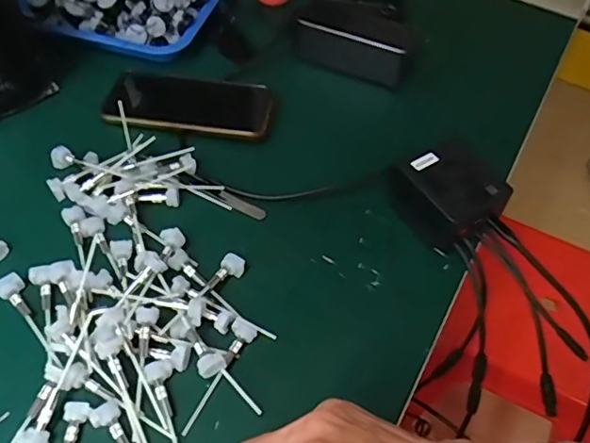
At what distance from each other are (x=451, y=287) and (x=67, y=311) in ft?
0.986

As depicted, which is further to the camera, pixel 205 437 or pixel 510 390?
pixel 510 390

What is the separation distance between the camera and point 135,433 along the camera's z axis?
338 mm

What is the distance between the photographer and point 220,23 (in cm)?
61.7

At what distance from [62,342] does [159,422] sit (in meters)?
0.086

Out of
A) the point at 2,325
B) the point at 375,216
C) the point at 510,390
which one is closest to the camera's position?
the point at 2,325

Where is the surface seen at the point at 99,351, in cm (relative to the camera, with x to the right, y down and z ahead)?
(-13.1, 8.7, 35.1)

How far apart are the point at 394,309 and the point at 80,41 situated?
43.0 centimetres

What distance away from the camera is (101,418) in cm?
33.7

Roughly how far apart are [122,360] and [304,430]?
16.3cm

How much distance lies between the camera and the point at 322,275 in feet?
1.430

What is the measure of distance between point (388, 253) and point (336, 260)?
0.046m

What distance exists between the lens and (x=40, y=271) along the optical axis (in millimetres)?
392

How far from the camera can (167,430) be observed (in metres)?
0.343

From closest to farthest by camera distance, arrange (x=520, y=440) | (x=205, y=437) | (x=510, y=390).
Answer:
1. (x=205, y=437)
2. (x=510, y=390)
3. (x=520, y=440)

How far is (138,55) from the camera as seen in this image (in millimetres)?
567

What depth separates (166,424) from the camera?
34.4 centimetres

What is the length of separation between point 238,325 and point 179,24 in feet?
1.204

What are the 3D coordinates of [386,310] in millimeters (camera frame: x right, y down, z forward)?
(74, 71, 420)

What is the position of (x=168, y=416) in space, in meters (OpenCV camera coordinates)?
(-0.084, 0.129, 0.346)

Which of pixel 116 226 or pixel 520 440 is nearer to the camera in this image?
pixel 116 226

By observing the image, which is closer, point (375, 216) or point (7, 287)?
point (7, 287)

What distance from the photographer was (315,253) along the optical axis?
44.5 cm
